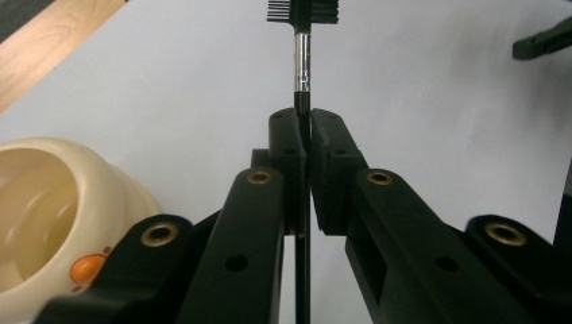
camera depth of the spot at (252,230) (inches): 2.4
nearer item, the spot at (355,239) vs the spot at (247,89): spot at (355,239)
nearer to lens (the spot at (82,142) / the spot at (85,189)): spot at (85,189)
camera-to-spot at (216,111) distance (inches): 11.5
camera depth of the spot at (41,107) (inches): 11.4
